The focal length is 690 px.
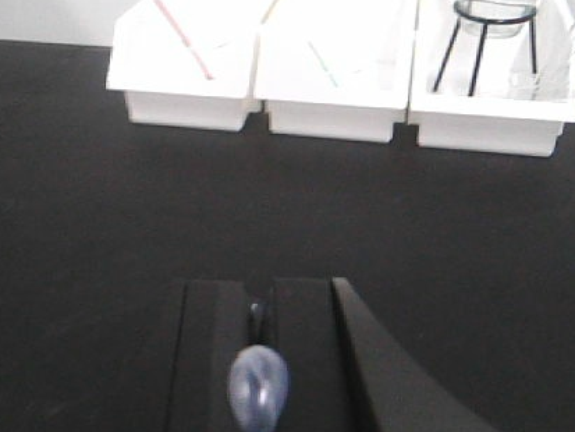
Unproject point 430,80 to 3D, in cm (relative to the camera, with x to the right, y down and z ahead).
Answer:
(16.4, -15.5, 78.4)

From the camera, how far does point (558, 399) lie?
0.461 m

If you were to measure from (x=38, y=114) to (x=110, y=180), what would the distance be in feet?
0.584

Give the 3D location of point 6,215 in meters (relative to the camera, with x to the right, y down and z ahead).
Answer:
(-0.255, -0.001, 0.620)

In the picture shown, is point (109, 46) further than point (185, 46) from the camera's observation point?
Yes

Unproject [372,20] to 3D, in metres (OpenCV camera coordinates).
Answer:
(0.106, -0.242, 0.838)

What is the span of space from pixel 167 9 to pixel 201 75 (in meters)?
0.092

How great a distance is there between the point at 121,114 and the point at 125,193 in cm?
16.0

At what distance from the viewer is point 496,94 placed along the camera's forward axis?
720mm

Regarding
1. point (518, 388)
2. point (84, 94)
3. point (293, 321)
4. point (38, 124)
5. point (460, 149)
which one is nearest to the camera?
point (293, 321)

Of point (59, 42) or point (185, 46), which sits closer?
point (185, 46)

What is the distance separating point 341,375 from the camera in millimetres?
98

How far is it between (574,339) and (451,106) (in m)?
0.246

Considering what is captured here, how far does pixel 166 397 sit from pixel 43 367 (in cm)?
42.4

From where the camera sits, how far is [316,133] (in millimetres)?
721

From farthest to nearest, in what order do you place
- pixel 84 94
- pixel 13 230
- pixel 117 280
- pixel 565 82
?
pixel 84 94 > pixel 565 82 > pixel 13 230 > pixel 117 280

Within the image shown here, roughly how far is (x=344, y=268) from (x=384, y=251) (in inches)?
1.61

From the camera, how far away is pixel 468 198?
636 mm

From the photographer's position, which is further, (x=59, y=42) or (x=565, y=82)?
(x=59, y=42)

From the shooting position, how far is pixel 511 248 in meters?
0.578

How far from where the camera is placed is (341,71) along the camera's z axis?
73.5cm

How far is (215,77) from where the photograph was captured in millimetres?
786

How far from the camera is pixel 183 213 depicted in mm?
619
